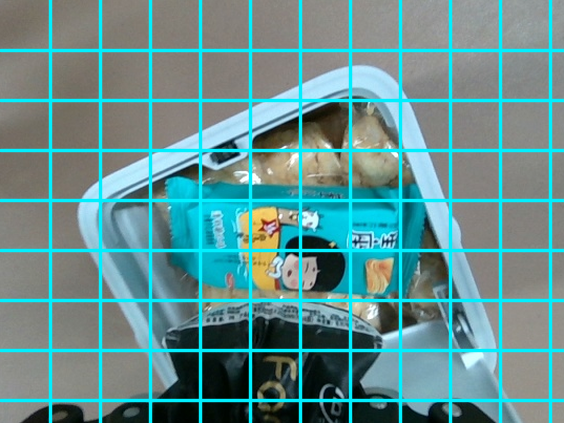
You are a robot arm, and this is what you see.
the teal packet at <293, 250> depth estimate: 180 millimetres
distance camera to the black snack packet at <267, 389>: 110 millimetres
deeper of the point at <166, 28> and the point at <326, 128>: The point at <166, 28>
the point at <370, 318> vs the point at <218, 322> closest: The point at <218, 322>
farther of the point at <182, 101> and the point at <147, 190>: The point at <182, 101>
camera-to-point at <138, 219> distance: 210 millimetres
